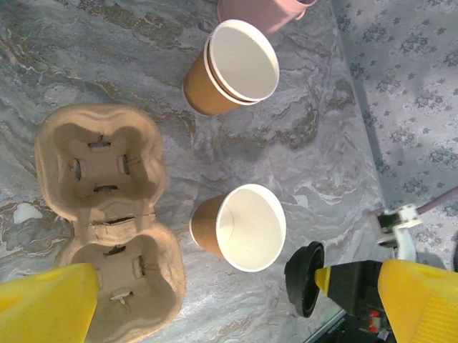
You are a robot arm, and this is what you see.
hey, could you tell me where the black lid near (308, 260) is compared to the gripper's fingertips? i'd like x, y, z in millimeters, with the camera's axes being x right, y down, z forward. (86, 67, 229)
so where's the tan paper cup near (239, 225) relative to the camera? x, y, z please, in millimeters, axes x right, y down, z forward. (9, 69, 364)
